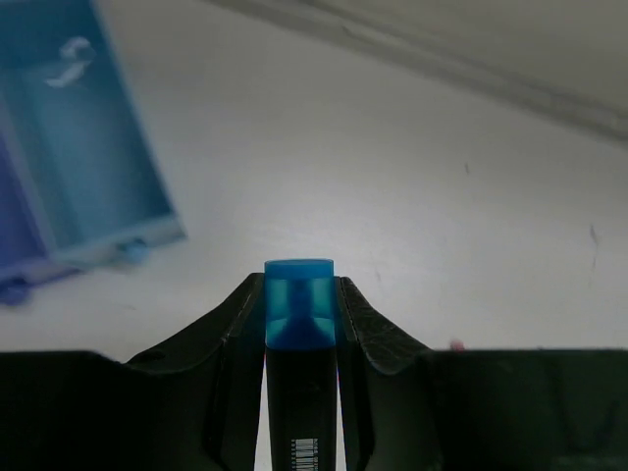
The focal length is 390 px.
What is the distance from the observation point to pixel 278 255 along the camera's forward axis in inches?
12.77

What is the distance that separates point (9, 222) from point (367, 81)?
0.321 m

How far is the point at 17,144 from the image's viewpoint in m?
0.224

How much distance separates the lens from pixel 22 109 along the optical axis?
26.3 centimetres

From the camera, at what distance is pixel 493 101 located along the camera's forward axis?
408mm

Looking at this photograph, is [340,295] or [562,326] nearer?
[340,295]

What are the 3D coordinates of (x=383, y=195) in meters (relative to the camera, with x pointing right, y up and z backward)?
(0.062, 0.042, -0.357)

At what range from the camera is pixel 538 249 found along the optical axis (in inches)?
15.40

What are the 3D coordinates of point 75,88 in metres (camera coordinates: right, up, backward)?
(-0.189, 0.119, -0.297)

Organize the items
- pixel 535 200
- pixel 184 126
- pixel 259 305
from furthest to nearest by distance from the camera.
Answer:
pixel 535 200
pixel 184 126
pixel 259 305

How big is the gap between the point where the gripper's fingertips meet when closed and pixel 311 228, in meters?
0.188

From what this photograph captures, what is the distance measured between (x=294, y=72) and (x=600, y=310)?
0.395 meters

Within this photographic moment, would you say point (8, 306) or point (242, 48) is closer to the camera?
point (8, 306)

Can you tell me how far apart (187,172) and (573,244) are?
15.49 inches

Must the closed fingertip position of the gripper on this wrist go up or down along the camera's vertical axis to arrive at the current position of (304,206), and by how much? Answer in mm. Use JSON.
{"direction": "up", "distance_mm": 46}

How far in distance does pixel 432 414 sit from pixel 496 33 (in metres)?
0.447

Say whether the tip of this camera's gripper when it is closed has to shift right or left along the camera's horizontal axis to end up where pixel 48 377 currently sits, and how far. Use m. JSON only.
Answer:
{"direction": "left", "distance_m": 0.017}

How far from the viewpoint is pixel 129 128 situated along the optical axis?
30.3 centimetres

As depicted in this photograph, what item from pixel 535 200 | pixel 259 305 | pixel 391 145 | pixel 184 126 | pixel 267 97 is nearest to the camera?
pixel 259 305

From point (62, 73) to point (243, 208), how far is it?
17.5 cm

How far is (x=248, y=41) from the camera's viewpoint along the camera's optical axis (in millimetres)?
350

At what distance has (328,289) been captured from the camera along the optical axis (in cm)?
11.5

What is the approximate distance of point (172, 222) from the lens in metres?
0.239

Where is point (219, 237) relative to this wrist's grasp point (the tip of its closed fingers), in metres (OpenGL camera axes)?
(-0.074, 0.019, -0.165)

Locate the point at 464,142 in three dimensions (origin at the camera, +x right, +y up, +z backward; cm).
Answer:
(15.1, 10.0, -38.9)

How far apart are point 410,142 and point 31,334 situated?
1.156 feet

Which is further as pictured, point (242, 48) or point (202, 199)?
point (242, 48)
